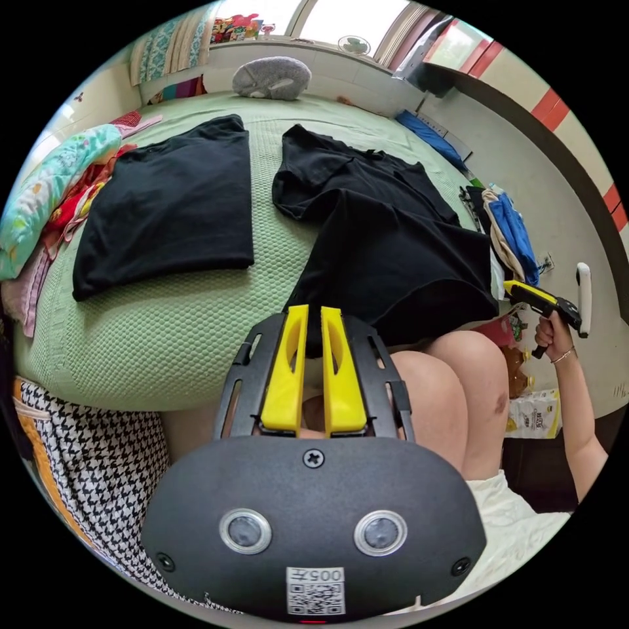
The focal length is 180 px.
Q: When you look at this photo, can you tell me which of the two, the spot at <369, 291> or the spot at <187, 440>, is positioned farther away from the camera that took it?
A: The spot at <187, 440>
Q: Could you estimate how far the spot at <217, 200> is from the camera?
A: Approx. 23.1 centimeters
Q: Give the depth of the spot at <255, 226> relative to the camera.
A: Approx. 28.3 centimeters
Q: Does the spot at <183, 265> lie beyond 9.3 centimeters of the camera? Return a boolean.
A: True
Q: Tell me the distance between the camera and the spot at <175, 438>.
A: Approx. 53.8 centimeters
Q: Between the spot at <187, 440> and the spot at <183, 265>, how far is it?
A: Approx. 77.9 centimeters
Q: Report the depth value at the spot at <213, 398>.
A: Approx. 23.9 centimeters
